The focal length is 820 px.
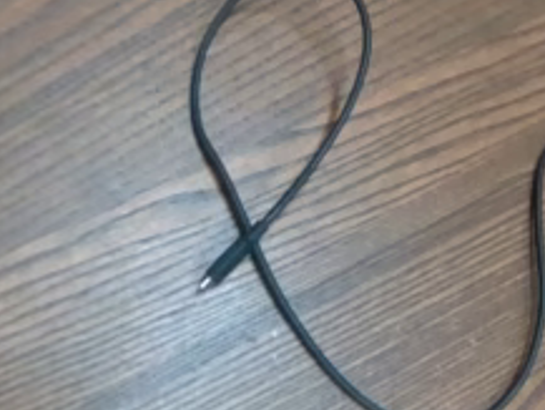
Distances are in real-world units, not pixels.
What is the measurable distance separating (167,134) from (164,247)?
55 millimetres

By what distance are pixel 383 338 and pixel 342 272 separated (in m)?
0.04

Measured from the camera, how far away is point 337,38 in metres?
0.42

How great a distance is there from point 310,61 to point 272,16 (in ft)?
0.10

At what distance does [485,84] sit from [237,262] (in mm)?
168

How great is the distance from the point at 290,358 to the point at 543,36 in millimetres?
230

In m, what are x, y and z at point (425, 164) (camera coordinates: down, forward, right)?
(-0.020, 0.415, 0.078)

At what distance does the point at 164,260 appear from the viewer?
1.226 ft

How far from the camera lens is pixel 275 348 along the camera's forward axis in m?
0.37

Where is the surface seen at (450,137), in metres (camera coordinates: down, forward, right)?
(-0.035, 0.422, 0.092)

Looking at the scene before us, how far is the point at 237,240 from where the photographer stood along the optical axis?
1.258ft

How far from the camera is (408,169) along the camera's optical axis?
0.41 meters

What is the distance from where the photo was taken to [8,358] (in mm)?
348

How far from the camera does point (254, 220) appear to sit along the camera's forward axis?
38.8 cm

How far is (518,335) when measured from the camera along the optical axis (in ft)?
1.31

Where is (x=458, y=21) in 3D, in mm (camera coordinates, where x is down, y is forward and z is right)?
(-98, 444, 100)

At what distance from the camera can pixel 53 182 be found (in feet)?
1.23

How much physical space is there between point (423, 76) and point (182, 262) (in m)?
0.16
